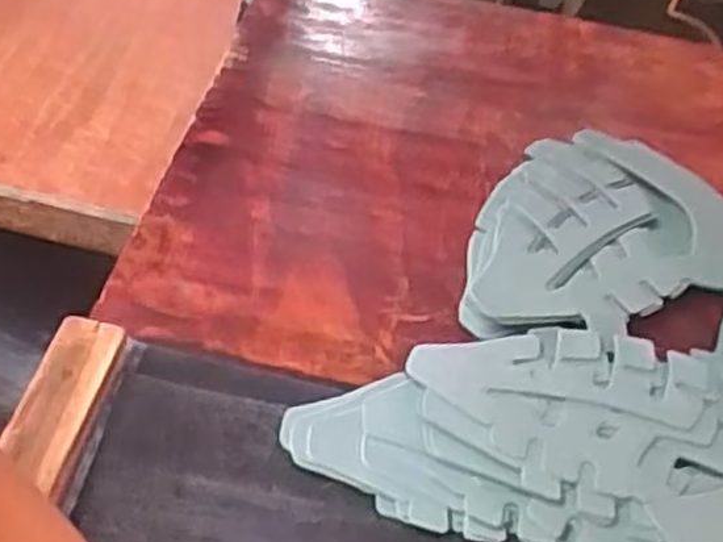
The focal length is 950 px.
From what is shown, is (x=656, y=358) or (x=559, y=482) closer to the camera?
(x=559, y=482)

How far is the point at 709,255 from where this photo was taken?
57.7 cm

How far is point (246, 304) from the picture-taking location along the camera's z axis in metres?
0.54

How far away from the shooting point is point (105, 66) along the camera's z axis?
99.5 centimetres

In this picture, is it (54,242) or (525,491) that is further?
(54,242)

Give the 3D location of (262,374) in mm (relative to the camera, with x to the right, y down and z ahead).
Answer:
(-53, 55, 504)

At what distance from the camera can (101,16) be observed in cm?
105.9

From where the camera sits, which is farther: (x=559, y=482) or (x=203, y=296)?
(x=203, y=296)

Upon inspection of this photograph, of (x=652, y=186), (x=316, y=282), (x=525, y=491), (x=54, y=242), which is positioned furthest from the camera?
(x=54, y=242)

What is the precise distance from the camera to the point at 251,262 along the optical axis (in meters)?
0.56

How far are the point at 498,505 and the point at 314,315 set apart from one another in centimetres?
15.6

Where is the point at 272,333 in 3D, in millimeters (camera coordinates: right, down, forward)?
(-49, 35, 528)

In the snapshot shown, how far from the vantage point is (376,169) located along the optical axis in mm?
637

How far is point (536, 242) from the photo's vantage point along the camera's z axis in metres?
0.57

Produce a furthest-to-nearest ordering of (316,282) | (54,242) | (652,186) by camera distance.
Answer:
(54,242)
(652,186)
(316,282)

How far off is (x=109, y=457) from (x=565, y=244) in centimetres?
28.7

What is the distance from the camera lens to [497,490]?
1.472 ft

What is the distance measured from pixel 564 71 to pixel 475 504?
401 mm

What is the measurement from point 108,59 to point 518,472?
2.374ft

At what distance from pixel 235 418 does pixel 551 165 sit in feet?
0.93

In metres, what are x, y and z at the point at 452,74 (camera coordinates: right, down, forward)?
(0.069, -0.149, 0.720)

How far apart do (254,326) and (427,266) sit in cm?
11.4

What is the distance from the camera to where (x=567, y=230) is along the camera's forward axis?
57.7 centimetres
